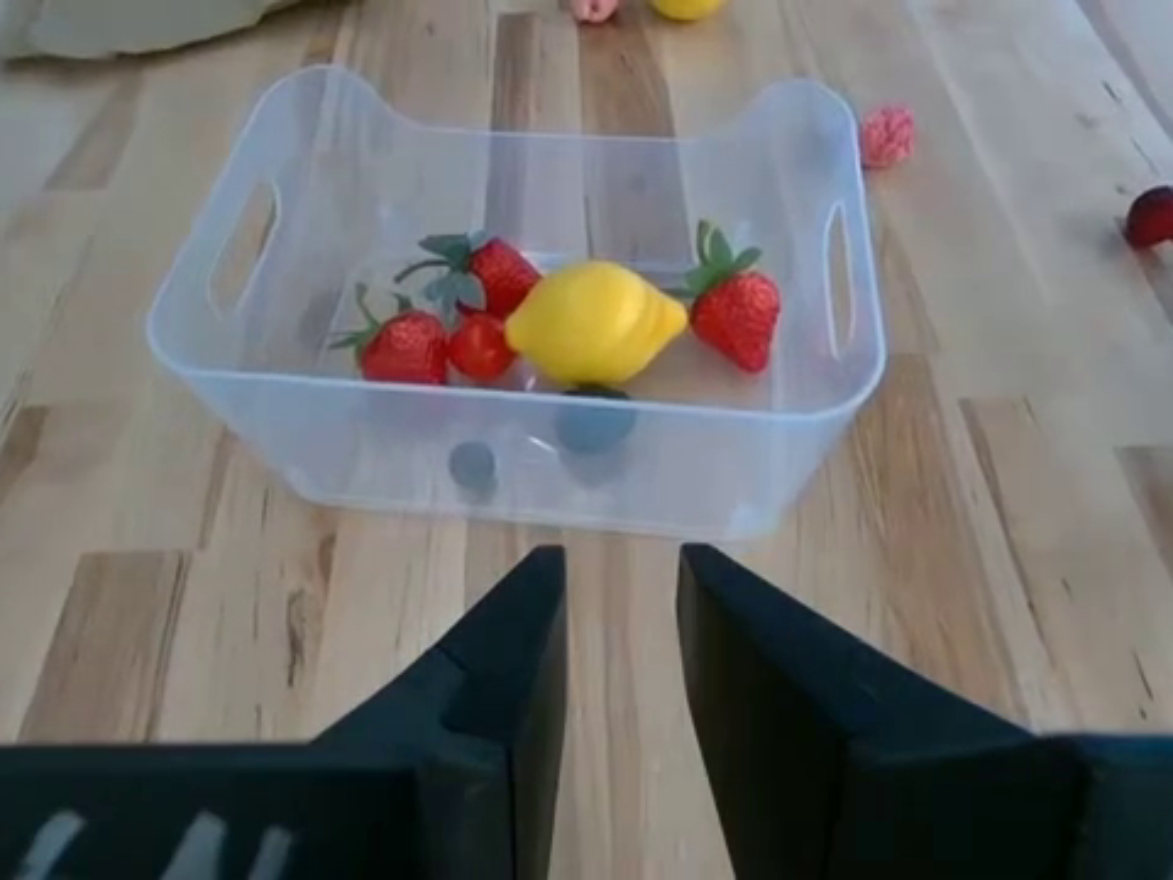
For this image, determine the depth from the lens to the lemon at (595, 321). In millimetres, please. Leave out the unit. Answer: 267
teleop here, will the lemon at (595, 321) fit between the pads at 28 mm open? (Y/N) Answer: N.
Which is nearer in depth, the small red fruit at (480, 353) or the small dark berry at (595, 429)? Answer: small dark berry
